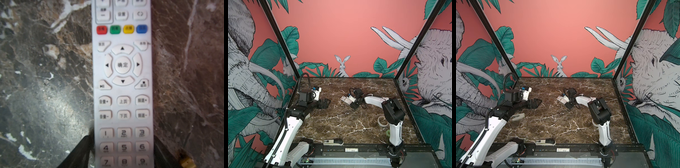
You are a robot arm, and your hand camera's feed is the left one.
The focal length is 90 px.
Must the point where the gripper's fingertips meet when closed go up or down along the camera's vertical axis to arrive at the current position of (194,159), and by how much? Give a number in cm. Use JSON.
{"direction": "down", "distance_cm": 2.1}

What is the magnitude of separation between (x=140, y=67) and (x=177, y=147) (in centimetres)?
8.8

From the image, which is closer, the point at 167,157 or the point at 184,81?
the point at 167,157

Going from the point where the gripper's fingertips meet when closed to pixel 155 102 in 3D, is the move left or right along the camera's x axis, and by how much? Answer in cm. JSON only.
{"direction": "right", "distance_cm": 3.8}

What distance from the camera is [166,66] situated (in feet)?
0.298

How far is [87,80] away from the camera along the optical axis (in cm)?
9.7

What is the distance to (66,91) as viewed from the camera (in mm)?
99

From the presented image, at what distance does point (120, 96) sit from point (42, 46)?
3.59 inches

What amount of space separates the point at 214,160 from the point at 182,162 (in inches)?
1.44

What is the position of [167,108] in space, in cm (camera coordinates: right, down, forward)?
(5.8, 2.3, 9.1)

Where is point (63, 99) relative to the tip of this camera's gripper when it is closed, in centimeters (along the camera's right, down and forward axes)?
(-5.5, -3.9, 0.7)

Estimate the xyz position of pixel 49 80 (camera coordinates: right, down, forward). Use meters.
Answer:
(-0.062, -0.003, 0.100)

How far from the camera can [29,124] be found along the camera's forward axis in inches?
4.05

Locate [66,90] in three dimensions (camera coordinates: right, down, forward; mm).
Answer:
(-45, 7, 99)

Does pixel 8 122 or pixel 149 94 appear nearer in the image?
pixel 149 94

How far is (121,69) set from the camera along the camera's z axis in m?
0.076

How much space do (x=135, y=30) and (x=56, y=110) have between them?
0.103 metres

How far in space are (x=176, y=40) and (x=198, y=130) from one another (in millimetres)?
89

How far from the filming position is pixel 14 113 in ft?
0.341

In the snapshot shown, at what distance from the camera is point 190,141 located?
0.090 m

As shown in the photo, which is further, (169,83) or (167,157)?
(169,83)

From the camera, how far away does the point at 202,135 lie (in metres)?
0.089

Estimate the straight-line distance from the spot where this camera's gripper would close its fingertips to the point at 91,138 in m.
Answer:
0.027

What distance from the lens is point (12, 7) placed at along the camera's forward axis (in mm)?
102

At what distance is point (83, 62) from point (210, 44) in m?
0.128
